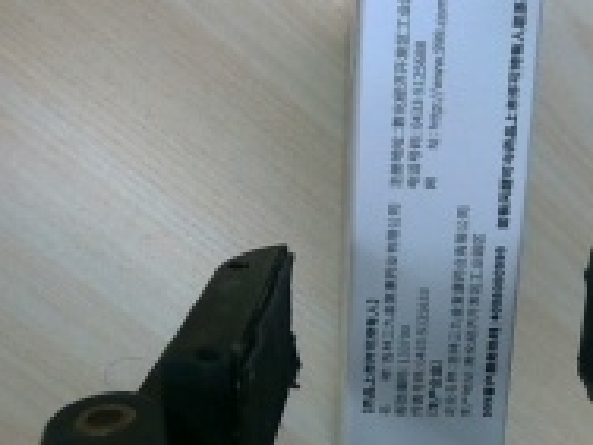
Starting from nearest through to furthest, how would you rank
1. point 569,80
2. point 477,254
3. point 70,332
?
point 477,254 < point 569,80 < point 70,332

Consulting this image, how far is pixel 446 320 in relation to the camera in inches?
4.47

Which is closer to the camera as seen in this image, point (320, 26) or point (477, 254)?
point (477, 254)

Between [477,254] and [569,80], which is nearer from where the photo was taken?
[477,254]

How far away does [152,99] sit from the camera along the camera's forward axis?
20.2 centimetres

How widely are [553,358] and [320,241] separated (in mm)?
84

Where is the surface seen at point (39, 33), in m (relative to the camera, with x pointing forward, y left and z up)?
(0.201, 0.070, 0.052)

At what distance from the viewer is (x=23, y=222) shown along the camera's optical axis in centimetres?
21.0

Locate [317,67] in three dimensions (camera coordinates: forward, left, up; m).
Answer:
(0.198, -0.007, 0.044)

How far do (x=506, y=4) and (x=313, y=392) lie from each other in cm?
14.4

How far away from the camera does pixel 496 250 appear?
0.362 feet

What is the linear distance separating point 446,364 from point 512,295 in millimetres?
17

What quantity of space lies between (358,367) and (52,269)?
0.417ft

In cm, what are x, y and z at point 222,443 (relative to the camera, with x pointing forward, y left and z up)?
(7.4, 0.8, -2.4)

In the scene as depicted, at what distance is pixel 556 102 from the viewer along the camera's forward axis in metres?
0.197

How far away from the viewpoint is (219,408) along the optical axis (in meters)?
0.073

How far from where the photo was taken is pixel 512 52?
0.346ft

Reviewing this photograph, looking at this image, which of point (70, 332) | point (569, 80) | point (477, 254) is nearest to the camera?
point (477, 254)

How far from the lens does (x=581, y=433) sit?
21.3cm

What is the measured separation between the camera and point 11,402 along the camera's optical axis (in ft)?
0.724

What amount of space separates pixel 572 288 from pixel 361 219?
12.2cm

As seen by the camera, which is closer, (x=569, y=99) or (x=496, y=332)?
(x=496, y=332)

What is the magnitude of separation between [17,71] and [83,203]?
0.040 m
